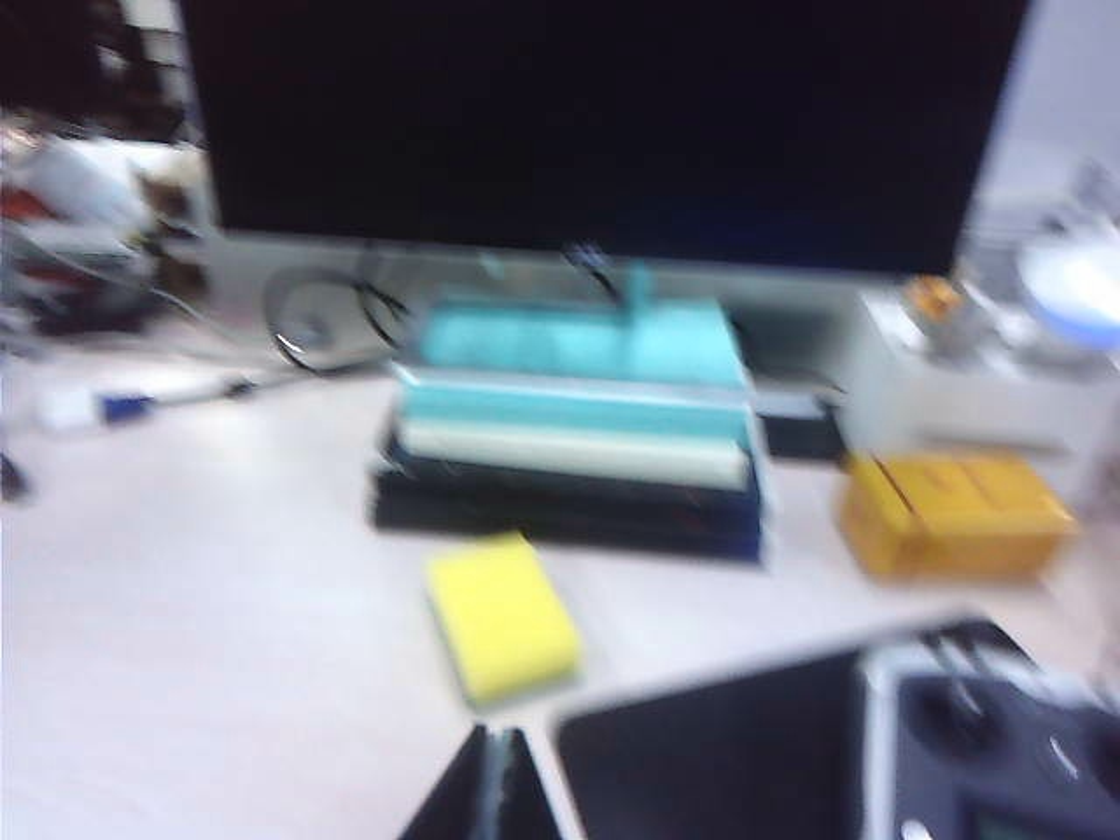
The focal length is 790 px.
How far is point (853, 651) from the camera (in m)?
0.517
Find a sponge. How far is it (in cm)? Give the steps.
Position in the image: (511, 634)
Edge pixels: (444, 636), (556, 595)
Span in the image = √((556 − 444)² + (636 − 595)²) = 119 px
Real span ≈ 7.3 cm
Distance from the camera = focal length × real span / span in the image = 790 × 7.3 / 119 = 48.5 cm
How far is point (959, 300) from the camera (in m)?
0.578
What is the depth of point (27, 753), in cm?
42.7
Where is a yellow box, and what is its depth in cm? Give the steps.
Position in the image: (919, 515)
Edge pixels: (958, 455), (958, 576)
Span in the image = 576 − 455 = 121 px
Real span ≈ 9.2 cm
Distance from the camera = focal length × real span / span in the image = 790 × 9.2 / 121 = 60.1 cm
